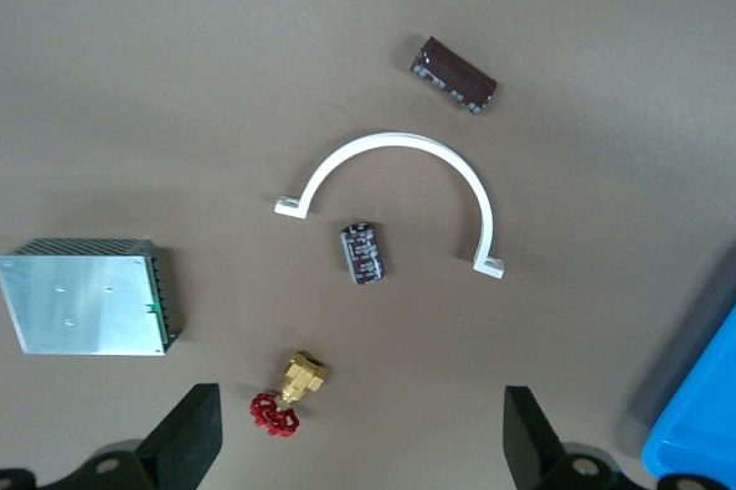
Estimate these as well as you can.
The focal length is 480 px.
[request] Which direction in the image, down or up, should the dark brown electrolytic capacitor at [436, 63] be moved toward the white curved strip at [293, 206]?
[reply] down
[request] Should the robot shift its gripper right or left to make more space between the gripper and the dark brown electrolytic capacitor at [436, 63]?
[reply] left
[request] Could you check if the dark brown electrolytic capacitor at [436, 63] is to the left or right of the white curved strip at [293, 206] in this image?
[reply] right
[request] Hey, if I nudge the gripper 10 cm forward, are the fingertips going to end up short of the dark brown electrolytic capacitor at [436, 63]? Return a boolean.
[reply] True
